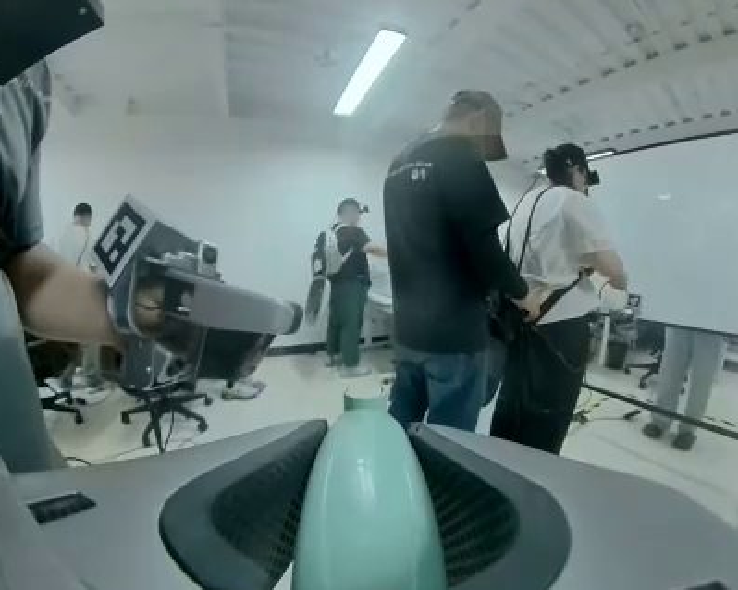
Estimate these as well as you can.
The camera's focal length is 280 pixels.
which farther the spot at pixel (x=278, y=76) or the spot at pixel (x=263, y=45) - The spot at pixel (x=278, y=76).
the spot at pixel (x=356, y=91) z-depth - 268 cm.
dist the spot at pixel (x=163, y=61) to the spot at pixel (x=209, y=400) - 403 cm.
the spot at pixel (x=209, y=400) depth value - 266 cm.
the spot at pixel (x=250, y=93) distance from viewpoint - 334 cm.
